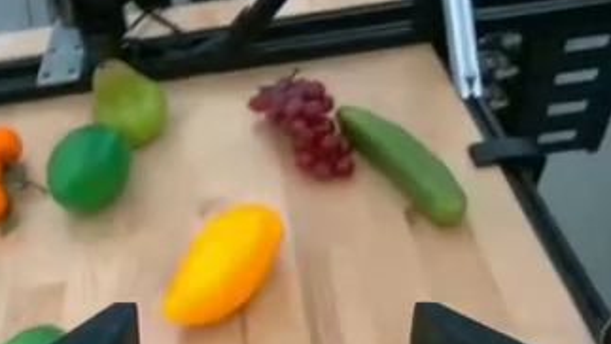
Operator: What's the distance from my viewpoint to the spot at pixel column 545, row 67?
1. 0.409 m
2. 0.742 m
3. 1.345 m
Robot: 2.
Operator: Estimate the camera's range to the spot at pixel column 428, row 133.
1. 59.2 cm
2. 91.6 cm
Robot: 1.
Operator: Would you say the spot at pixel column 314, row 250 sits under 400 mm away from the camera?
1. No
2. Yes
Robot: 1.
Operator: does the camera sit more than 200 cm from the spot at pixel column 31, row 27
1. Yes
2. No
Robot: 1.
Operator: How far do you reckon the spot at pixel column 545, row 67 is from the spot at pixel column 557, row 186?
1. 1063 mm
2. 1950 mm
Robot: 1.
